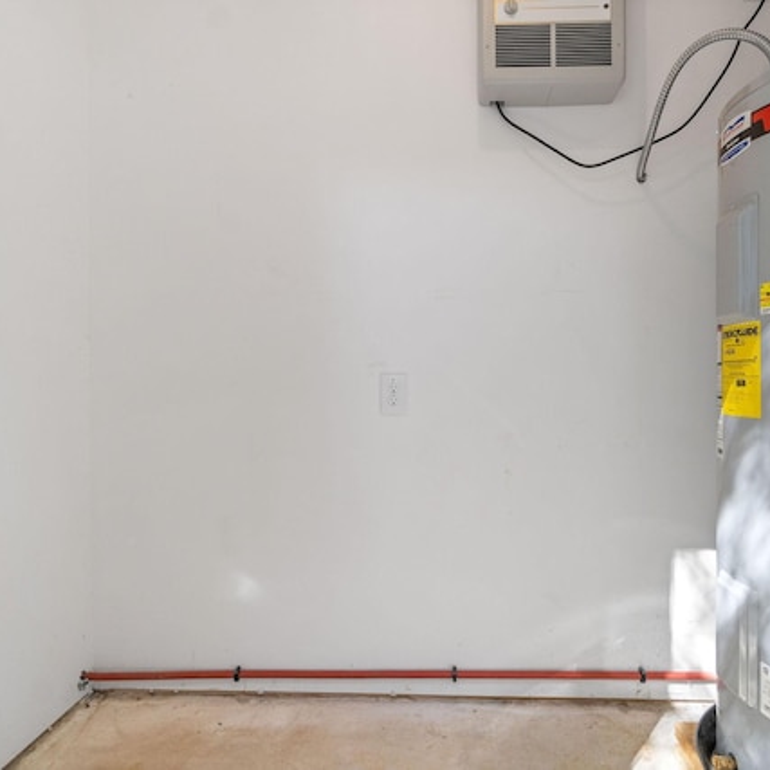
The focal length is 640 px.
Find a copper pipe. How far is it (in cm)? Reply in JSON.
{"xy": [395, 673], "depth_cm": 182.7}
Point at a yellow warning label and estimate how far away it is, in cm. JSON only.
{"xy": [742, 370], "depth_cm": 129.4}
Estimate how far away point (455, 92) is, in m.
1.839
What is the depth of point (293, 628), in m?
1.863
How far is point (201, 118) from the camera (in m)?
1.867
